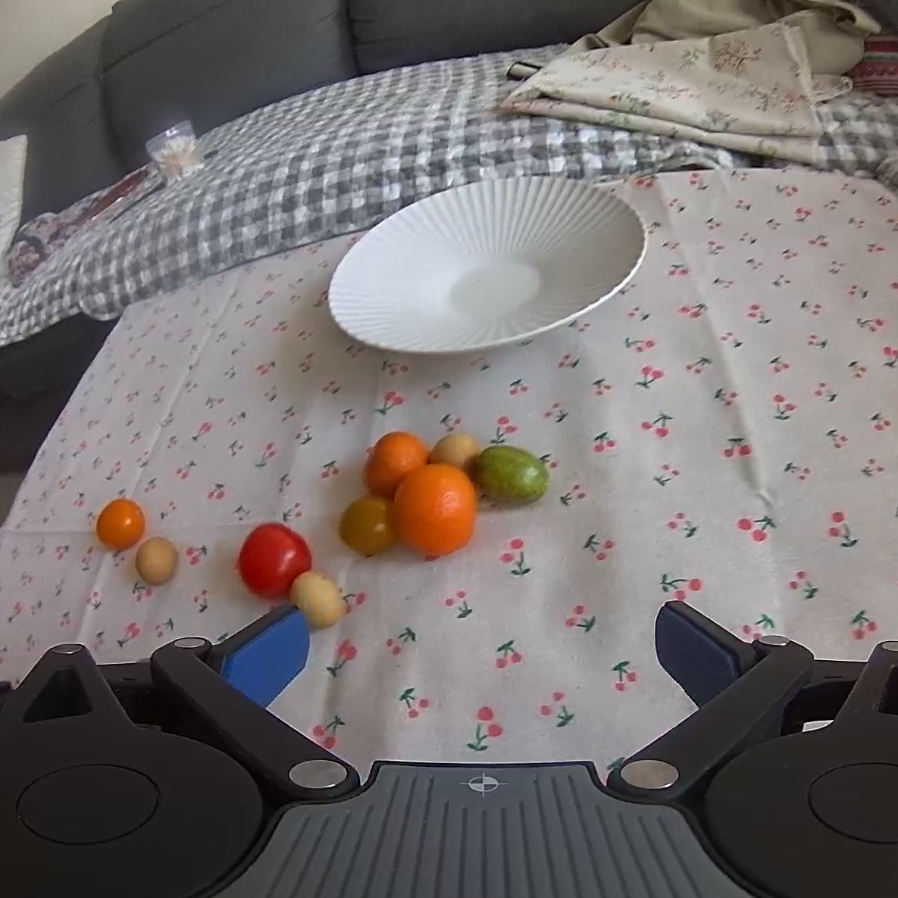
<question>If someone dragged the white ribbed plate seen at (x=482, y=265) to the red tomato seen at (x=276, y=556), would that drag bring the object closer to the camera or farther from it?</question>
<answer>closer</answer>
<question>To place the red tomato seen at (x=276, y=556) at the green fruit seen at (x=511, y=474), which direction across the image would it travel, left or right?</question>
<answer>right</answer>
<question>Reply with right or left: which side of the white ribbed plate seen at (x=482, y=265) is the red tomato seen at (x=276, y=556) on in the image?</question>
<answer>left</answer>
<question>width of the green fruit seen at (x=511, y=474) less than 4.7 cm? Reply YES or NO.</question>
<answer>YES</answer>
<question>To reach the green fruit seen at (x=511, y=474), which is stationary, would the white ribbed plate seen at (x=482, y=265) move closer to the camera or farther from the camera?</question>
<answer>closer</answer>
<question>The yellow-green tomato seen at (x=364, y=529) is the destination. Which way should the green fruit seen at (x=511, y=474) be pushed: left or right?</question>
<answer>left</answer>
